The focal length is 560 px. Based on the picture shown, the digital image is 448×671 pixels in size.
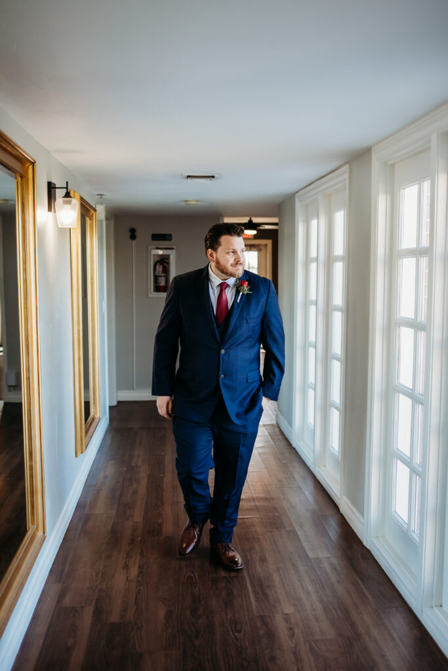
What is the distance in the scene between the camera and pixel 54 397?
3.05 meters

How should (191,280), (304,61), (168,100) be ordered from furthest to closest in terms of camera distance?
1. (191,280)
2. (168,100)
3. (304,61)

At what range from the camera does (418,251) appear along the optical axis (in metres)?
2.60

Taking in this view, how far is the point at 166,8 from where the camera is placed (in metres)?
1.43

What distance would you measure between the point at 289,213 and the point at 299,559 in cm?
312

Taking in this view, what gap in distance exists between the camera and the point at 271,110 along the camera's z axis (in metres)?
2.33

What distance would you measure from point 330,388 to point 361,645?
2.01m

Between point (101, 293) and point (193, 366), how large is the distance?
2.97 m

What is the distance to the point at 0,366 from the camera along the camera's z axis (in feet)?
7.50

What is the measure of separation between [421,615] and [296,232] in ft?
10.4

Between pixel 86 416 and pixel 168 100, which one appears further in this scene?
pixel 86 416

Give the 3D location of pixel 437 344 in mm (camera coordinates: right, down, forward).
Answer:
(877, 36, 2309)

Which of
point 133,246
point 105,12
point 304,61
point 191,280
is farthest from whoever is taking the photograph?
point 133,246

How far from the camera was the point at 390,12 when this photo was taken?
1.46 metres

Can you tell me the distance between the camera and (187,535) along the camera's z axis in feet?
9.76

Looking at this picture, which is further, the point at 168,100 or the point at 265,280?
the point at 265,280

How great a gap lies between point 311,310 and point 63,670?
10.6ft

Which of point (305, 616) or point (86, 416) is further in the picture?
point (86, 416)

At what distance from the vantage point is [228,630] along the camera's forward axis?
2.33 m

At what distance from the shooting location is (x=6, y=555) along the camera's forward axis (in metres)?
2.27

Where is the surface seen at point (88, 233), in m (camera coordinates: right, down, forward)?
(-1.13, -0.86, 4.71)

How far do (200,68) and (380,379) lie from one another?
184 centimetres

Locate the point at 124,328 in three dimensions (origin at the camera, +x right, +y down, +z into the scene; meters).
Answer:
(-1.21, -0.08, 6.84)
